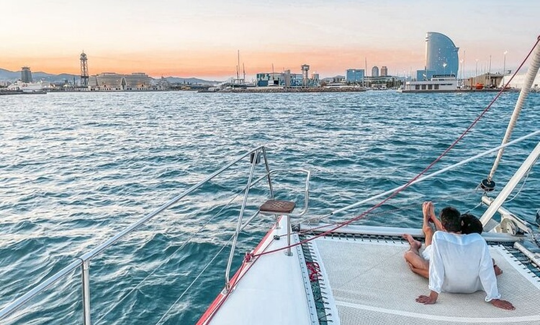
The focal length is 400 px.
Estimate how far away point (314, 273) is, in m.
3.630
